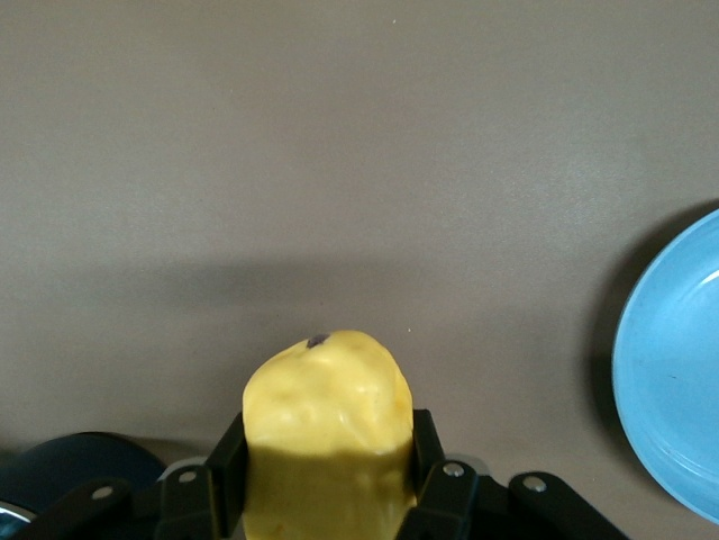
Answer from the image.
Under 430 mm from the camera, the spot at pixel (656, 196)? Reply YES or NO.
YES
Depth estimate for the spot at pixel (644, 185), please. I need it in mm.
257 mm
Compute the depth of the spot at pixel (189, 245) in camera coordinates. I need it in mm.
284 mm
